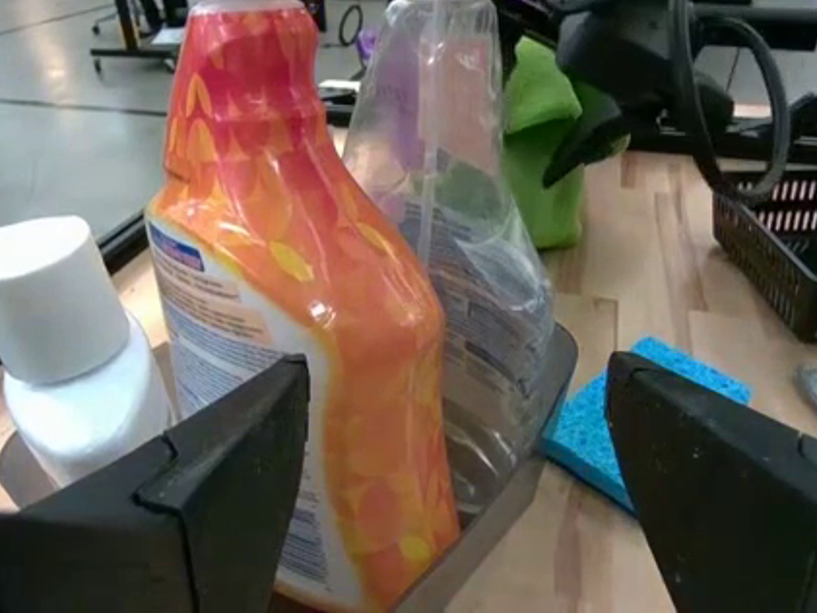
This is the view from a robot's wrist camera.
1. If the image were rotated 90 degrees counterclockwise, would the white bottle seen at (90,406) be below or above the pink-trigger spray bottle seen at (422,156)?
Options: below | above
below
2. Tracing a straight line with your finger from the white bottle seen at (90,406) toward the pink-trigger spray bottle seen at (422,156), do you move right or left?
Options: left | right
right
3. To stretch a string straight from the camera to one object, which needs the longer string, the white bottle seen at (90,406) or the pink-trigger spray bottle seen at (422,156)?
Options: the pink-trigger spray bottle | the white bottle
the pink-trigger spray bottle
